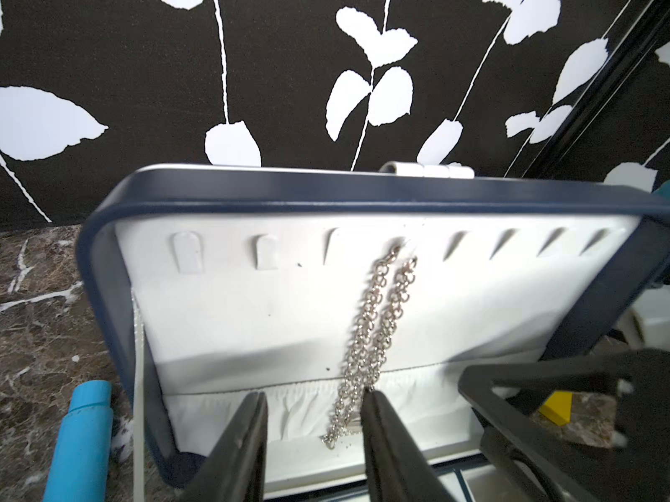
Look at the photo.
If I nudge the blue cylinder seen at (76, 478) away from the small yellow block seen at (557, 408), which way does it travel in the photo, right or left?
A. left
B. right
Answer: A
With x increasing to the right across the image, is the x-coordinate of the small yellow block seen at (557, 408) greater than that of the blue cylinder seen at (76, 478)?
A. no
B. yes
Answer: B
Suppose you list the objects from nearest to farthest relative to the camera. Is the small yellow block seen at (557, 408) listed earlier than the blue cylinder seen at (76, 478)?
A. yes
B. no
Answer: B
